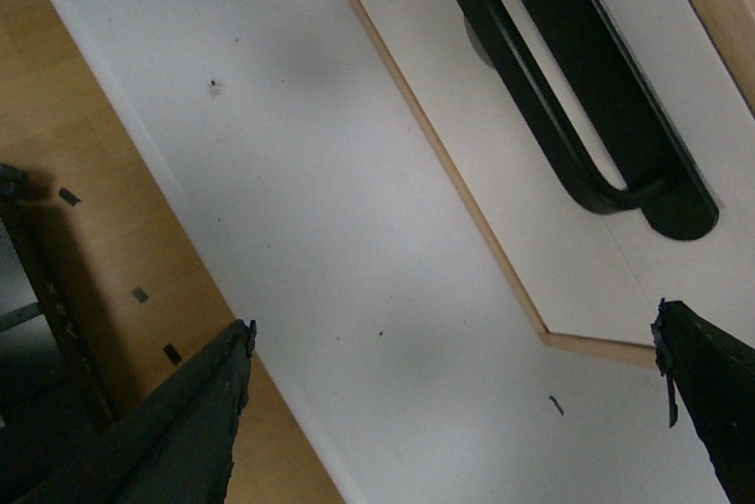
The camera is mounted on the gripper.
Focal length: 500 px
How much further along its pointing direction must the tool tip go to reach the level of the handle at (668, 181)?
Something like 7.0 centimeters.
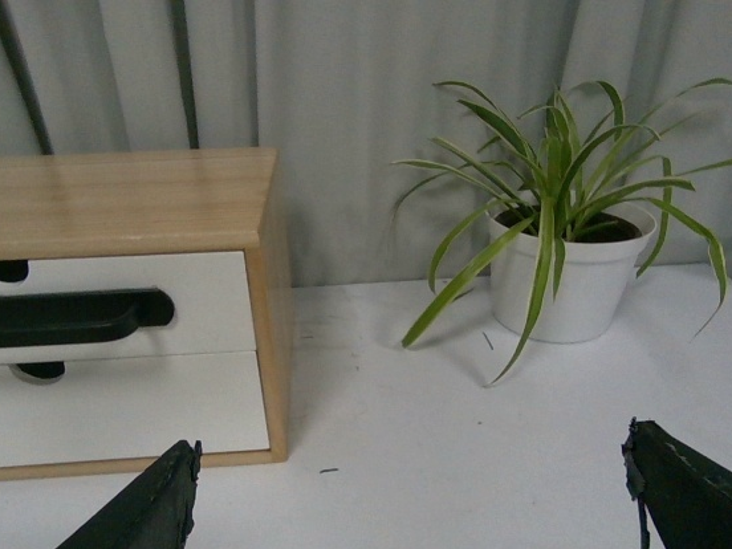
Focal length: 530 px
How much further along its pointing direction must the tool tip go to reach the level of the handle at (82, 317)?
Something like 22.5 centimeters.
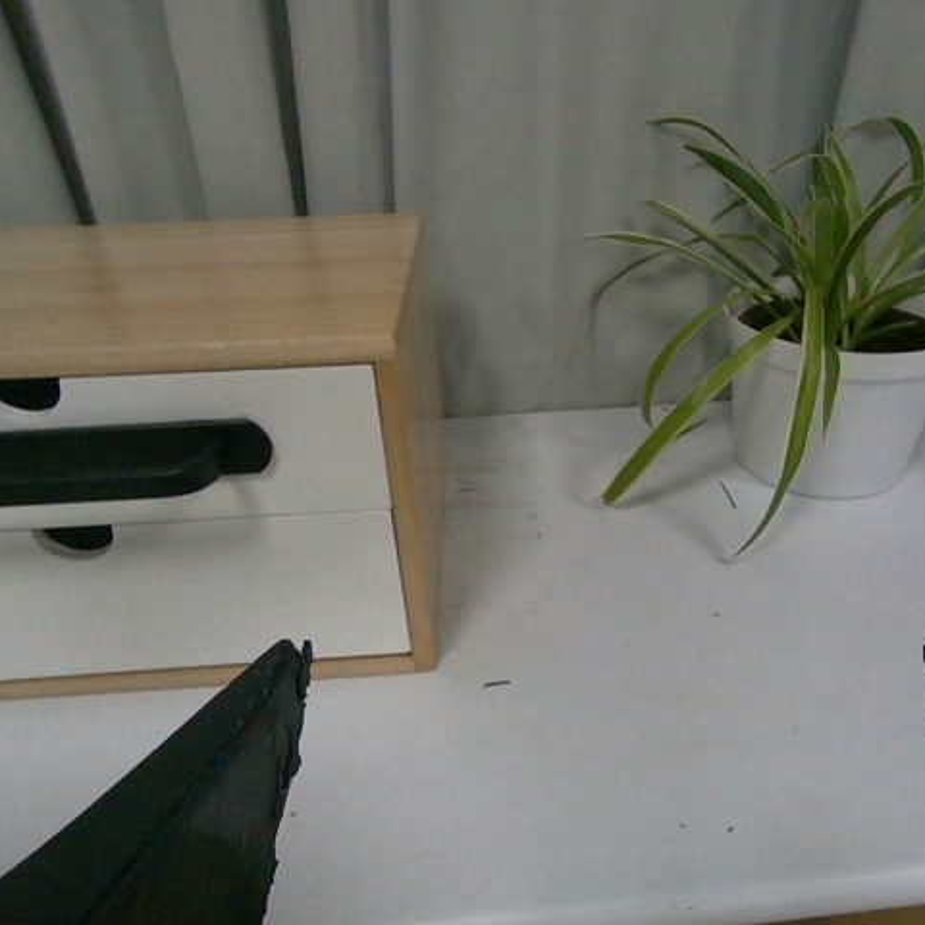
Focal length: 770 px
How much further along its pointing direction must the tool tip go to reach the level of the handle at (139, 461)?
Something like 22.4 centimeters.
